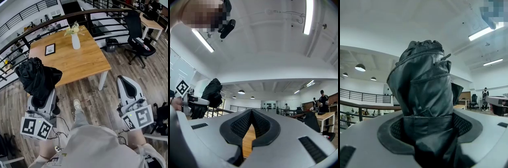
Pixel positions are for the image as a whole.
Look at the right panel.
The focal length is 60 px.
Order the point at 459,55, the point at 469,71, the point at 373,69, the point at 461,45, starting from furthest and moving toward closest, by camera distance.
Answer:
the point at 373,69 > the point at 469,71 > the point at 459,55 > the point at 461,45

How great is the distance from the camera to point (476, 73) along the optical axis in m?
4.183

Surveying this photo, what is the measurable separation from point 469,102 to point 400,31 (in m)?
6.352

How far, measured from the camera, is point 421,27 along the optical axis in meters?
1.888

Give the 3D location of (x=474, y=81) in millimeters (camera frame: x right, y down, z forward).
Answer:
(4248, -119, 4291)

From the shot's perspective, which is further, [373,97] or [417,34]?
[373,97]

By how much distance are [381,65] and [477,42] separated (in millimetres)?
6868

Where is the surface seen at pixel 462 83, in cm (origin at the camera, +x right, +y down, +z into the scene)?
(362.6, -0.2, 514.9)

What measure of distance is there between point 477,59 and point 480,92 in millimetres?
2714

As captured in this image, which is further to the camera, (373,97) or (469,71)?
(373,97)

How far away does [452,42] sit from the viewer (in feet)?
7.806

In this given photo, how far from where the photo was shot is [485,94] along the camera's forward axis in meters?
2.917

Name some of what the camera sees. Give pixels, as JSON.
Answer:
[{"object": "umbrella", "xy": [422, 94]}]

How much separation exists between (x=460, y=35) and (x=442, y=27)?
35.66 inches

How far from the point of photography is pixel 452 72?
2.631 m

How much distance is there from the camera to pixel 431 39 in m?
2.156

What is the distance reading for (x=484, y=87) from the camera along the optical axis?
363.3 cm

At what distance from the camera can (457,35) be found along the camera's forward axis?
6.448ft
